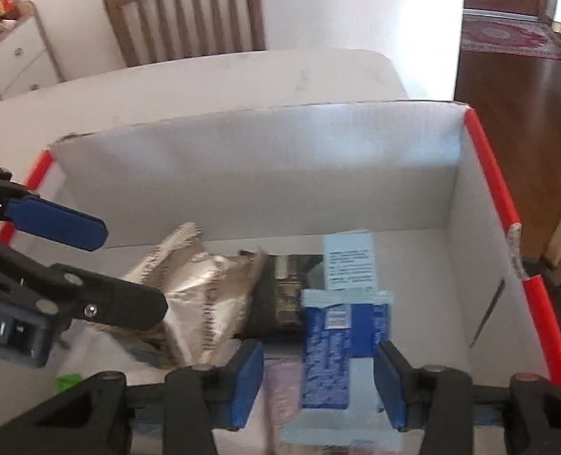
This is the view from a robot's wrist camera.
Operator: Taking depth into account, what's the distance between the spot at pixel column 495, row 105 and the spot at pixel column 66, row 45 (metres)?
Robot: Somewhere around 1.76 m.
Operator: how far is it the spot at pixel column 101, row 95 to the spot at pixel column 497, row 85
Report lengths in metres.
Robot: 1.89 m
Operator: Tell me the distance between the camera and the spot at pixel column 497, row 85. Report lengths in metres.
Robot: About 1.81 m.
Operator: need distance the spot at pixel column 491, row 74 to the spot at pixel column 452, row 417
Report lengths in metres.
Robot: 2.25 m
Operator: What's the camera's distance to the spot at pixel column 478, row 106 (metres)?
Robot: Around 1.71 m.
